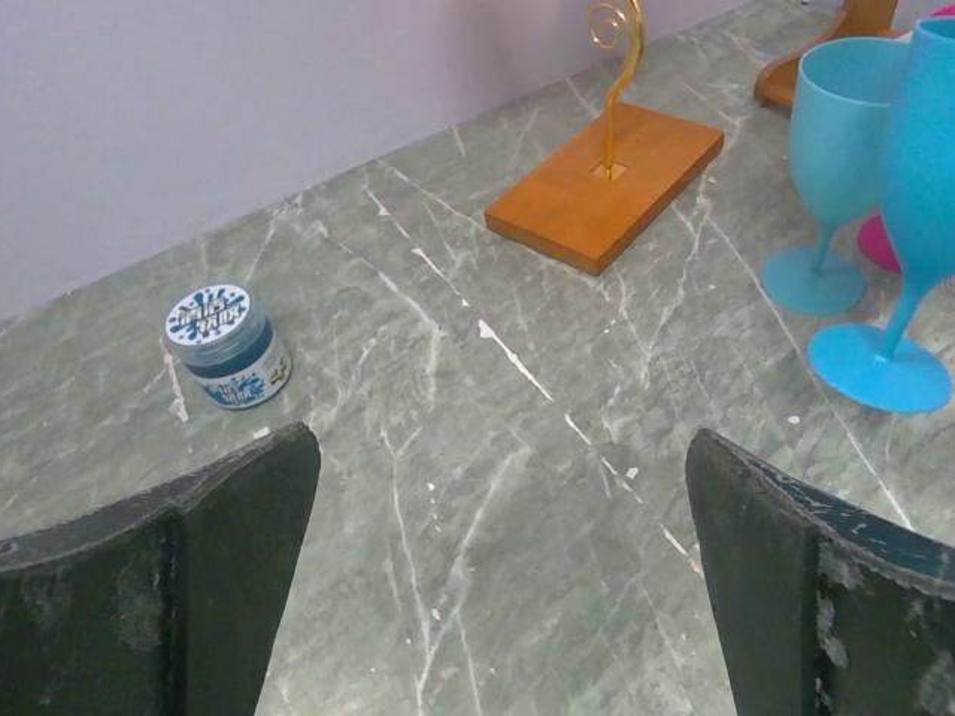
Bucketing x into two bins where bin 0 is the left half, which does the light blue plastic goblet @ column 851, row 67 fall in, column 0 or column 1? column 1
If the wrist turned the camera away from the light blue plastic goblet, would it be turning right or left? left
